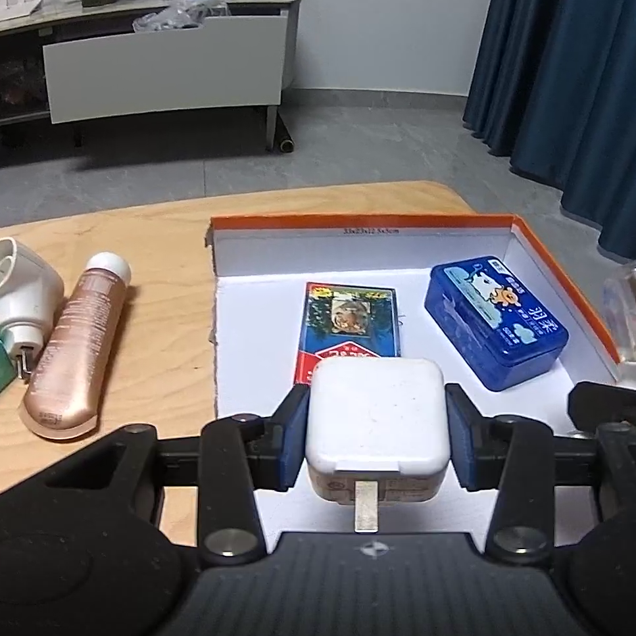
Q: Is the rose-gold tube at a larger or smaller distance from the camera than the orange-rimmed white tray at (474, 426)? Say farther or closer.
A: farther
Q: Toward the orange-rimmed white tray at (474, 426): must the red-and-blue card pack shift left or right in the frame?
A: right
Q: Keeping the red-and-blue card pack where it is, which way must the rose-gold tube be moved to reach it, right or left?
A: right
